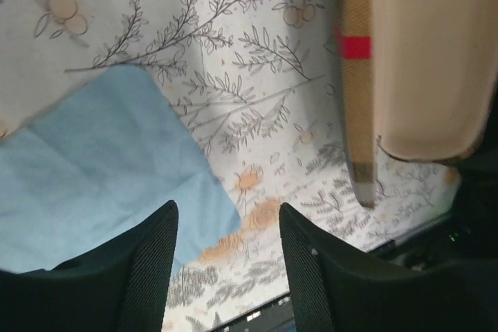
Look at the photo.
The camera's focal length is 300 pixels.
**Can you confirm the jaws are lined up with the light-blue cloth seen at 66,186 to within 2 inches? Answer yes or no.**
no

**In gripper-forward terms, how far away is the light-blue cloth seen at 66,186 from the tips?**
1.0 centimetres

